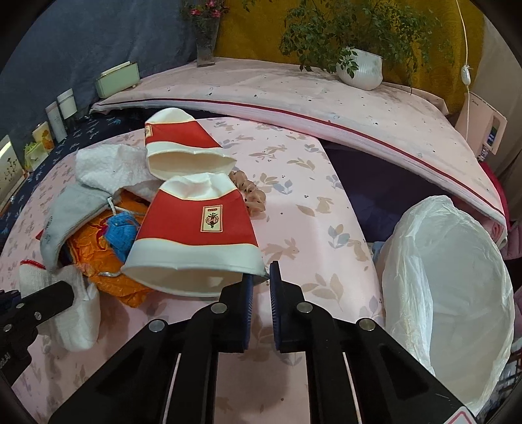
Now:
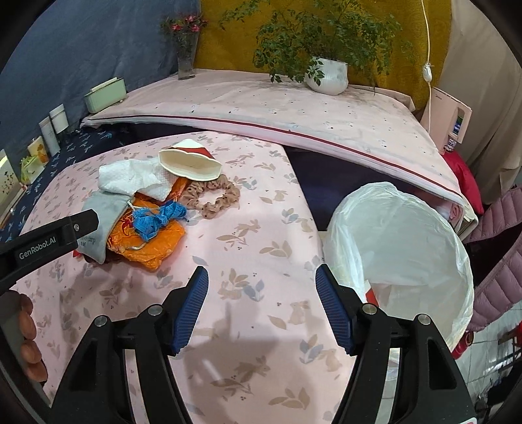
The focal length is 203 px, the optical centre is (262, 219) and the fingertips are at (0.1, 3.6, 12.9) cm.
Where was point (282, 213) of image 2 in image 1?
[329, 232]
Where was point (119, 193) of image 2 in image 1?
[99, 189]
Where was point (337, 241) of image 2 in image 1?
[404, 278]
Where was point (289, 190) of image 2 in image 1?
[335, 198]
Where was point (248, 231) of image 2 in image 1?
[282, 256]
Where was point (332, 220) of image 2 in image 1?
[396, 247]
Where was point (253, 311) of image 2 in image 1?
[285, 380]
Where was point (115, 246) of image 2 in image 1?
[82, 264]
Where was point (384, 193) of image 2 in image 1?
[442, 209]
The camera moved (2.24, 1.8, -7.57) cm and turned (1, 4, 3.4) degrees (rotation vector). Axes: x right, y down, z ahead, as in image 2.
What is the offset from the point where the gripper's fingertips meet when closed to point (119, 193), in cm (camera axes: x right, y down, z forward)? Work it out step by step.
Match in image 1: (99, 189)
Lens distortion: too large to triangulate
Estimated depth ≈ 19.4 cm
Right of the camera ≈ -16.8 cm
Down from the camera ≈ -3.0 cm
Offset = (right, down, depth) - fingertips = (-16.8, -3.0, 19.4) - (0.1, 3.6, 12.9) = (-16.9, -6.6, 6.5) cm
Is that point where the fingertips would close? no
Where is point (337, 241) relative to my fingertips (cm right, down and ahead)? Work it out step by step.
Match in image 1: (404, 278)
Lens distortion: too large to triangulate
Estimated depth ≈ 20.3 cm
Right of the camera ≈ 7.9 cm
Down from the camera ≈ 2.3 cm
Offset = (right, down, depth) - fingertips = (7.9, 2.3, 20.3) - (0.1, 3.6, 12.9) = (7.8, -1.3, 7.4) cm
Is that point where the fingertips would close? no
